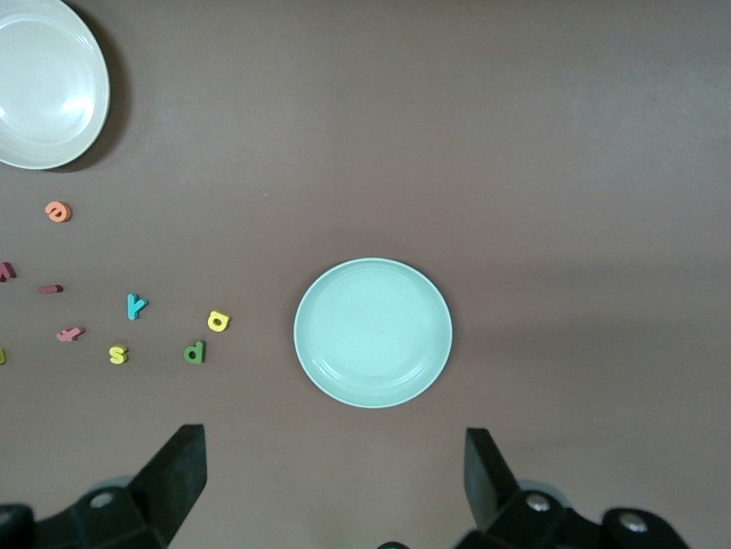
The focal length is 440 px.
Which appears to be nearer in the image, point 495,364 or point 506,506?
point 506,506

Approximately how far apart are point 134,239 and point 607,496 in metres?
0.73

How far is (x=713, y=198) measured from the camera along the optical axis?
530 mm

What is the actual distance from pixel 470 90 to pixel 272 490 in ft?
1.97

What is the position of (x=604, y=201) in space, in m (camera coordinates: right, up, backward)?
(0.288, 0.091, -0.536)

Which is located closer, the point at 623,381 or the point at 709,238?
the point at 709,238

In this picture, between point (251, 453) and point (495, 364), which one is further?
point (251, 453)

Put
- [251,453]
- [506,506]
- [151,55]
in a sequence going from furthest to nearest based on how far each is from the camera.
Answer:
1. [251,453]
2. [151,55]
3. [506,506]

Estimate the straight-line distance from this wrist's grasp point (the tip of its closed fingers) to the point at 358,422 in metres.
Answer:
0.47

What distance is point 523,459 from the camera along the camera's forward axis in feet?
2.01

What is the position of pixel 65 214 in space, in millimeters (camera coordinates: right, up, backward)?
(-386, 79, -558)

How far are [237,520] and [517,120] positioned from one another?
0.68 m

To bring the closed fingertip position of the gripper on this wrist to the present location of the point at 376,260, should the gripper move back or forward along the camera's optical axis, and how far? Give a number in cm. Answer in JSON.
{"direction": "forward", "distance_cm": 37.5}

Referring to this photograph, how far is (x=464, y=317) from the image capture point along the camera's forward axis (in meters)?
0.57

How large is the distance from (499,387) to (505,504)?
511 mm

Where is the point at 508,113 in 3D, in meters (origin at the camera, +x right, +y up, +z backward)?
(0.166, 0.192, -0.519)

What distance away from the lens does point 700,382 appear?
1.899 feet

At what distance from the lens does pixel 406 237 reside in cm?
55.4

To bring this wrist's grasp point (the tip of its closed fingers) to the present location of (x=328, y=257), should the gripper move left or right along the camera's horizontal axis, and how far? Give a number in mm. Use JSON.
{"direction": "left", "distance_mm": 40}

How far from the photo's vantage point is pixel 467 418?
0.60 metres

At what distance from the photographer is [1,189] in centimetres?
56.1

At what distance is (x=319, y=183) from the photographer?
544 mm

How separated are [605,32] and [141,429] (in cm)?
78.5

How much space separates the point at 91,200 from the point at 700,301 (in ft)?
2.58

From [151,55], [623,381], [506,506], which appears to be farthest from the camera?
[623,381]

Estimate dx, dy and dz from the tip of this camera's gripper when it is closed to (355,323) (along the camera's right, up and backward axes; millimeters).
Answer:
(-5, -1, -410)

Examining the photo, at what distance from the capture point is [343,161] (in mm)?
537
